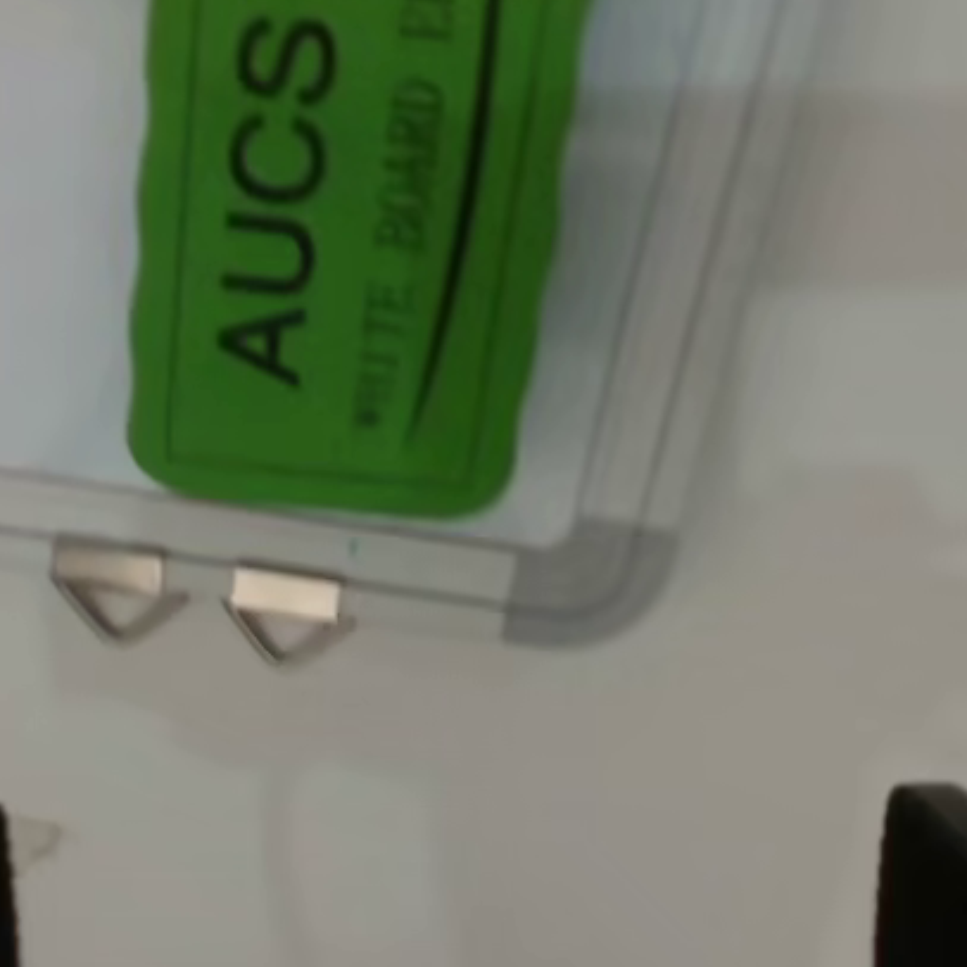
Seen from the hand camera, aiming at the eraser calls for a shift up.
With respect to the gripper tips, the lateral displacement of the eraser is 0.009 meters to the left.
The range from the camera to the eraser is 0.200 meters.
